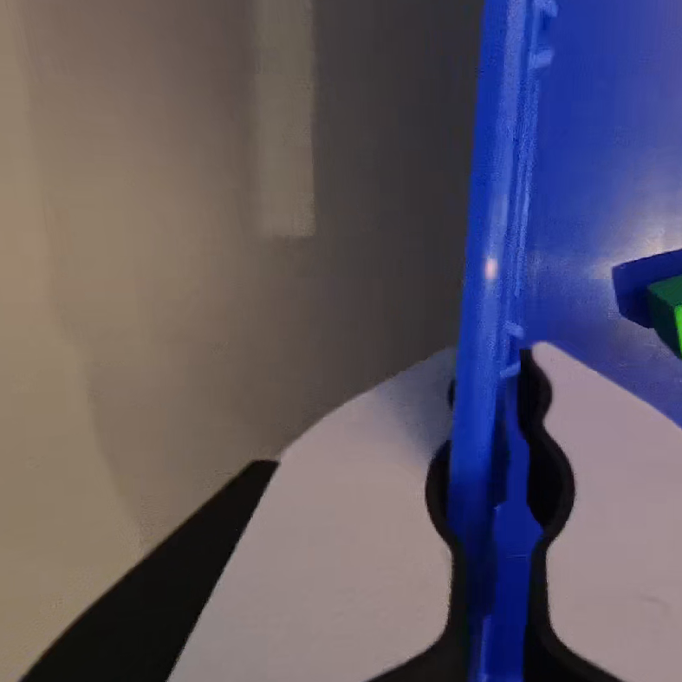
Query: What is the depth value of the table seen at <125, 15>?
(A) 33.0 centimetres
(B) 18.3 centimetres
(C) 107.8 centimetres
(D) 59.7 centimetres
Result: B
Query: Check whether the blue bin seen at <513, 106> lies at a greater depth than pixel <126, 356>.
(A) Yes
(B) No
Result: B
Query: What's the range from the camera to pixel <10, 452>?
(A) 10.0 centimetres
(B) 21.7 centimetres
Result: B
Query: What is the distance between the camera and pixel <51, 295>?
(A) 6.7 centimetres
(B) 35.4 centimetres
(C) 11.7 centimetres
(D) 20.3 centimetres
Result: D
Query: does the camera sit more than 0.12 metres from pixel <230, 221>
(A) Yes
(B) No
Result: A
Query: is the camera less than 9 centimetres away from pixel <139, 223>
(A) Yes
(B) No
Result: B
